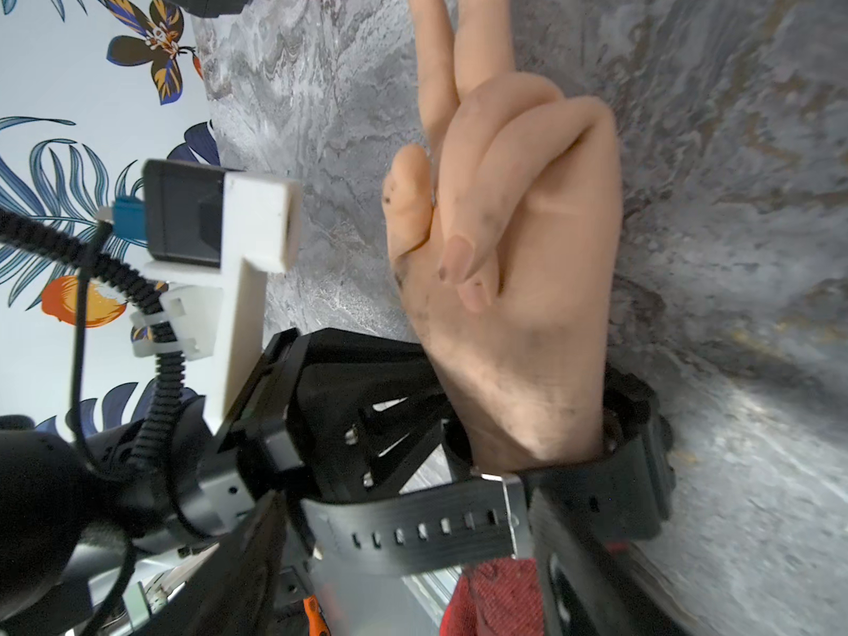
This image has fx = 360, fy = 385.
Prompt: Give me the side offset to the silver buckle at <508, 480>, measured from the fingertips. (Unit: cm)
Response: 2.7 cm right

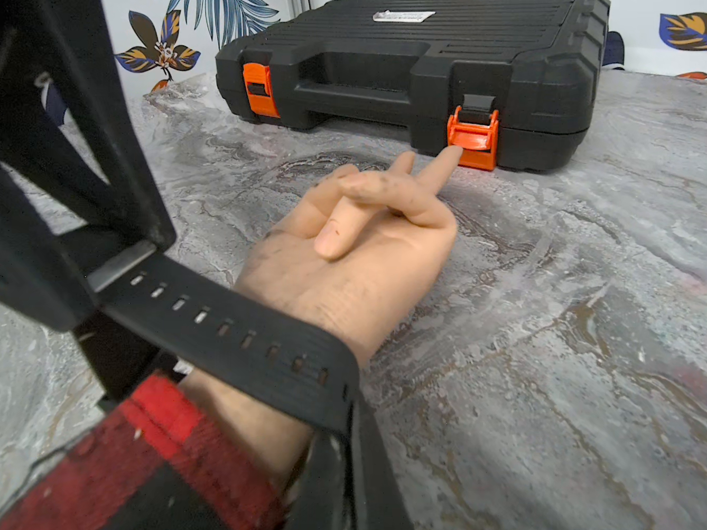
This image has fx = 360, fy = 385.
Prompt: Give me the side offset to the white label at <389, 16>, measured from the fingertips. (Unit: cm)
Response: 3.9 cm right

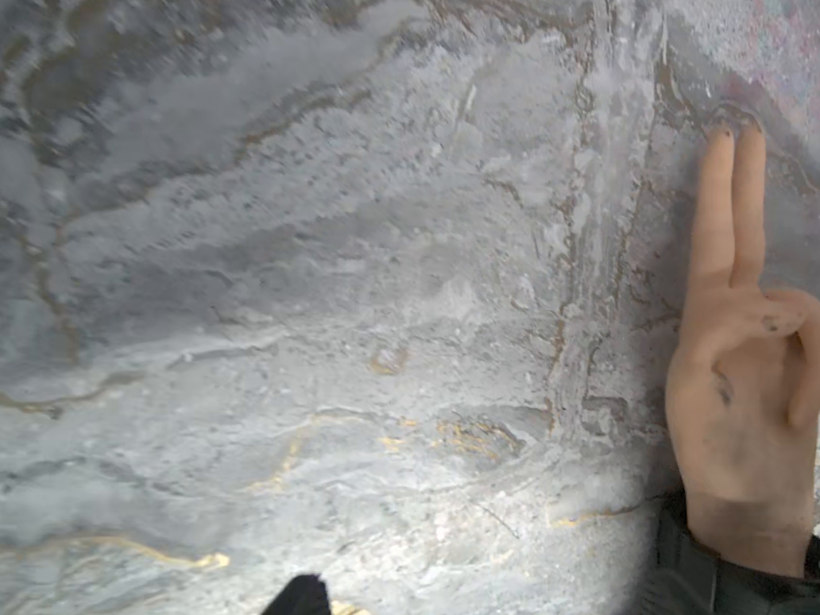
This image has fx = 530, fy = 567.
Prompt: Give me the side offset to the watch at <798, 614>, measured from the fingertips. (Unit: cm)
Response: 11.8 cm right

